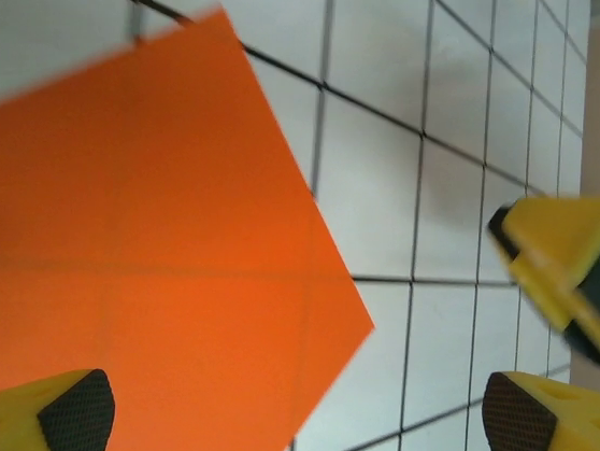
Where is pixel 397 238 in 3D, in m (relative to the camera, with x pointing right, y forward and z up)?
(0.062, 0.274, -0.008)

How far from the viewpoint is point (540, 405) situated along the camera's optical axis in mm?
74

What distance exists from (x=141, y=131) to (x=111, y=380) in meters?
0.092

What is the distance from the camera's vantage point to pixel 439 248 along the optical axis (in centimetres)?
31.1

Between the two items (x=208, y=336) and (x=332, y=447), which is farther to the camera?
(x=332, y=447)

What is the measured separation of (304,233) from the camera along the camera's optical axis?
0.217 meters

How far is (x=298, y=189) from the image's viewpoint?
214 millimetres

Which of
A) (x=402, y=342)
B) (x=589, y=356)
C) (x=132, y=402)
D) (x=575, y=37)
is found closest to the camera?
(x=132, y=402)

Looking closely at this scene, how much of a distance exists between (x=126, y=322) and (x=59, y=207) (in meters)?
0.047

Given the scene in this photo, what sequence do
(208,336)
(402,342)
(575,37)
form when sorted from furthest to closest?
1. (575,37)
2. (402,342)
3. (208,336)

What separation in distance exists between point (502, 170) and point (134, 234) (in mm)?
344

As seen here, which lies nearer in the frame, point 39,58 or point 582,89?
point 39,58

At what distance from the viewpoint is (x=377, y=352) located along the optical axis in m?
0.261

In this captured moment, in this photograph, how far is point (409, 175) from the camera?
28.3 centimetres

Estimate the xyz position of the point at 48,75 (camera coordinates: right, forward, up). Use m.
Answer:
(-0.082, 0.136, 0.049)

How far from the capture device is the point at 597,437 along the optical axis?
0.211ft

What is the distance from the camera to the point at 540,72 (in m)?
0.457

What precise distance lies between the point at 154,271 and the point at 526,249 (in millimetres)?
143

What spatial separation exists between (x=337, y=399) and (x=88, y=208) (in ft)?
0.544

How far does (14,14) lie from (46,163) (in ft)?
0.150

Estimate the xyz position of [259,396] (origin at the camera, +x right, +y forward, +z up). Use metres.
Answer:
(-0.019, 0.197, -0.080)

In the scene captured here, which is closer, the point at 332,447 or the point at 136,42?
the point at 136,42

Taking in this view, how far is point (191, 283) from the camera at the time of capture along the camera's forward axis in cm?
17.3
